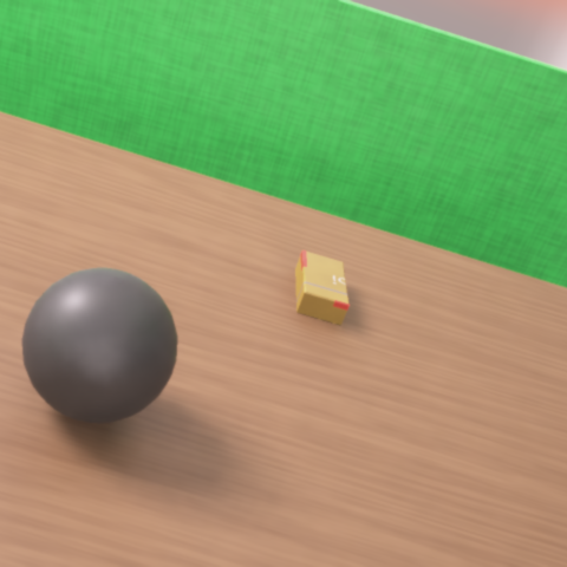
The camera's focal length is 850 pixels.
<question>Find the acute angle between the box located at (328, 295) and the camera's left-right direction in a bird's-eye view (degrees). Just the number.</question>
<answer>90</answer>
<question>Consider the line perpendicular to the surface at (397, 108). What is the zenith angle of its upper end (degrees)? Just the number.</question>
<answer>90</answer>
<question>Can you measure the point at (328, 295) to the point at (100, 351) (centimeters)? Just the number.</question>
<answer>21.4</answer>
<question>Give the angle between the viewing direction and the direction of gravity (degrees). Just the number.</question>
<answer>64</answer>
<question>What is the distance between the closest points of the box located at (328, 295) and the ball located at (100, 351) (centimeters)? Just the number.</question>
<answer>14.4</answer>
